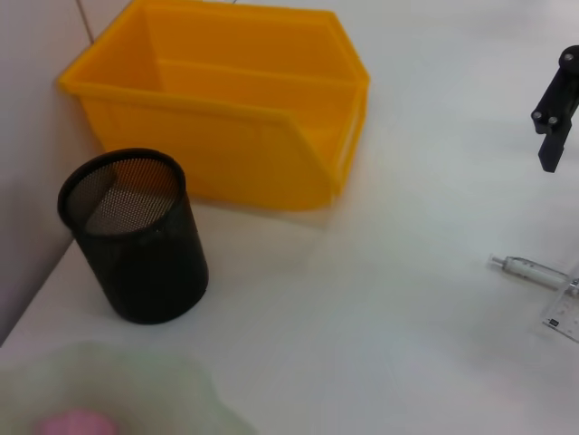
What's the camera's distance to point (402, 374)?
Somewhere near 373 mm.
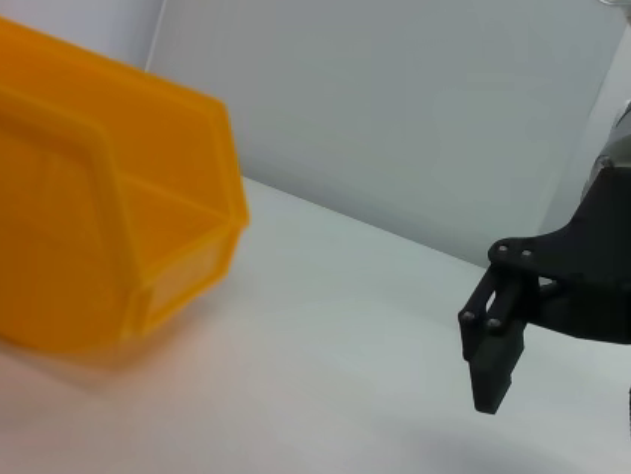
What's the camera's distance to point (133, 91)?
Somewhere near 524 mm.
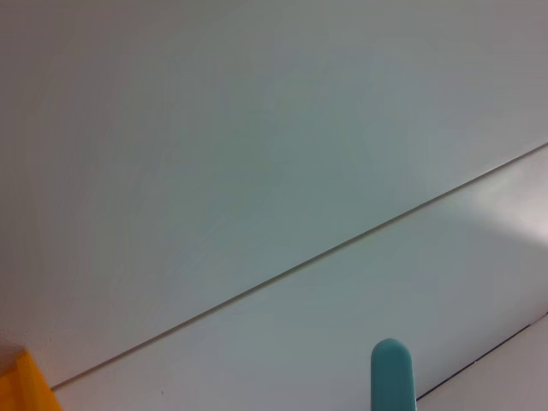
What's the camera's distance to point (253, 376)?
Somewhere near 627 mm.
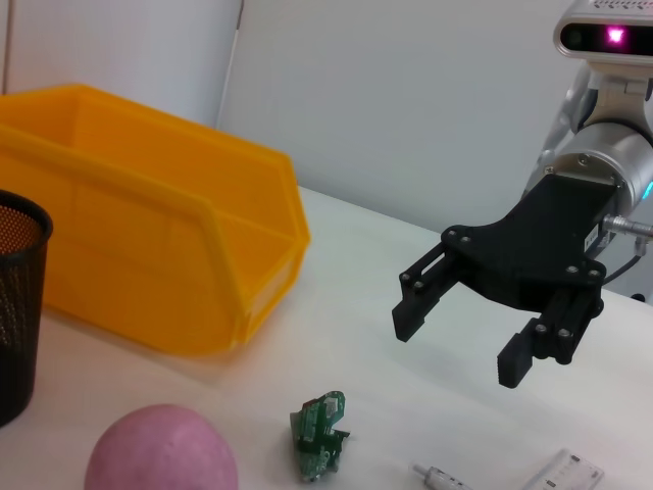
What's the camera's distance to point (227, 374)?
Somewhere near 412 mm.
